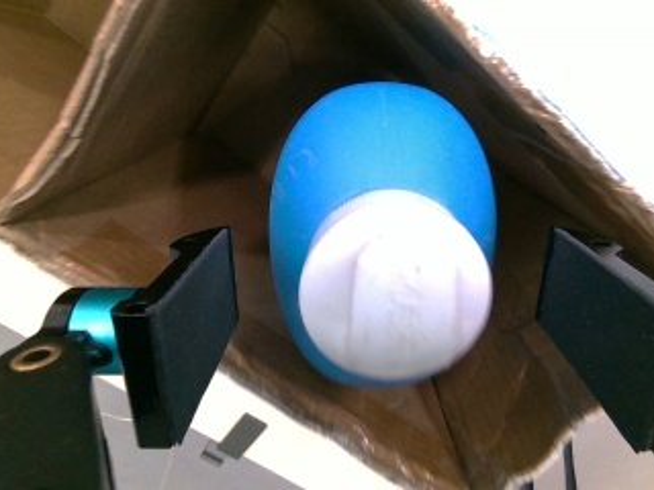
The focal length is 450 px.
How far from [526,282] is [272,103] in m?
0.164

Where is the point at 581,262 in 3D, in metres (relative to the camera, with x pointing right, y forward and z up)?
(0.051, 0.086, -0.003)

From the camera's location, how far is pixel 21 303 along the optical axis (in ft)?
1.025

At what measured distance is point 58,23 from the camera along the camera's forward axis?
0.238 m

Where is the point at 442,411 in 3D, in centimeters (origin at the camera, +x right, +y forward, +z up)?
(4.6, 17.2, -6.6)

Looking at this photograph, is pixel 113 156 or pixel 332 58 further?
pixel 332 58

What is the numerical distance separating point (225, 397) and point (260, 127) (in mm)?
200

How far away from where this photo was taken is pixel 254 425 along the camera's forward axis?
34.3cm

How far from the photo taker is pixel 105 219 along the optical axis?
0.126 m

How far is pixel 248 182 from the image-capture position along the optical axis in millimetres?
237

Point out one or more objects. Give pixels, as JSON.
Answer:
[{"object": "blue bottle", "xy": [385, 231]}]

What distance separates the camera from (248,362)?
0.104 metres

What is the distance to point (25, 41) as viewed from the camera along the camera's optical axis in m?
0.195

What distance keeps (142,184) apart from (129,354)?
10.3 centimetres

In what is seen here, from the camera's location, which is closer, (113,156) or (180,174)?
(113,156)

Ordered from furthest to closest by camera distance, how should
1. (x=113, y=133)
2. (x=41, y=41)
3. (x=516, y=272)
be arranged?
(x=41, y=41) > (x=516, y=272) > (x=113, y=133)

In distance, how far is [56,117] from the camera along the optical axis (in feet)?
0.532

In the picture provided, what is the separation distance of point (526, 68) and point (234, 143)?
169 millimetres
